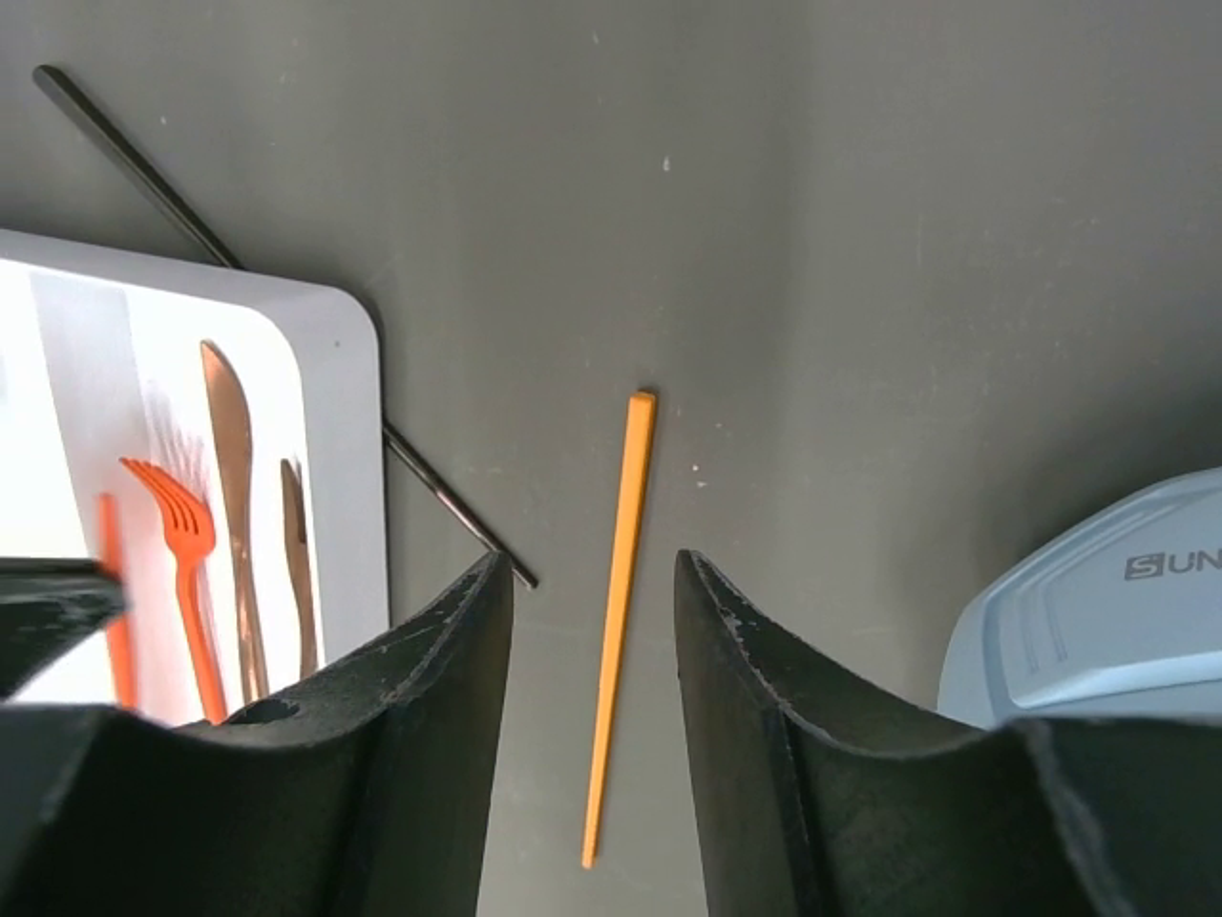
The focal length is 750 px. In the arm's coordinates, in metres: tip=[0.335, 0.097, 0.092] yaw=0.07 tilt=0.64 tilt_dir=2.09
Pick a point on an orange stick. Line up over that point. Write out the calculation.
Orange stick: pixel (642, 405)
Going straight down, the gripper lands at: (676, 458)
Error right in the picture ~ -0.009 m
Error up in the picture ~ 0.016 m
Picture right, in the arm's axes = (cos(yaw), sin(yaw)) = (cos(0.07), sin(0.07)) = (0.998, 0.070)
Picture up, in the arm's axes = (-sin(yaw), cos(yaw)) = (-0.070, 0.998)
Move = error right * picture right + error up * picture up = -0.009 * (0.998, 0.070) + 0.016 * (-0.070, 0.998) = (-0.010, 0.015) m
New position = tip + move = (0.335, 0.097) + (-0.010, 0.015) = (0.325, 0.112) m
Distance to move = sqrt((-0.010)**2 + 0.015**2) = 0.018 m
Lined up before the move (within 0.02 m)? 0.018 < 0.02, so yes
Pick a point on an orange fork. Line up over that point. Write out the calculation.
Orange fork: pixel (188, 533)
Going straight down, the gripper lands at: (676, 458)
Error right in the picture ~ -0.185 m
Error up in the picture ~ -0.047 m
Picture right, in the arm's axes = (cos(yaw), sin(yaw)) = (cos(0.07), sin(0.07)) = (0.998, 0.070)
Picture up, in the arm's axes = (-sin(yaw), cos(yaw)) = (-0.070, 0.998)
Move = error right * picture right + error up * picture up = -0.185 * (0.998, 0.070) + (-0.047) * (-0.070, 0.998) = (-0.181, -0.060) m
New position = tip + move = (0.335, 0.097) + (-0.181, -0.060) = (0.154, 0.037) m
Distance to move = sqrt((-0.181)**2 + (-0.060)**2) = 0.191 m
Lined up before the move (within 0.02 m)? 0.191 >= 0.02, so no
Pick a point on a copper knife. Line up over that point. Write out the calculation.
Copper knife: pixel (226, 400)
Going straight down, the gripper lands at: (676, 458)
Error right in the picture ~ -0.155 m
Error up in the picture ~ 0.007 m
Picture right, in the arm's axes = (cos(yaw), sin(yaw)) = (cos(0.07), sin(0.07)) = (0.998, 0.070)
Picture up, in the arm's axes = (-sin(yaw), cos(yaw)) = (-0.070, 0.998)
Move = error right * picture right + error up * picture up = -0.155 * (0.998, 0.070) + 0.007 * (-0.070, 0.998) = (-0.155, -0.004) m
New position = tip + move = (0.335, 0.097) + (-0.155, -0.004) = (0.180, 0.093) m
Distance to move = sqrt((-0.155)**2 + (-0.004)**2) = 0.155 m
Lined up before the move (within 0.02 m)? 0.155 >= 0.02, so no
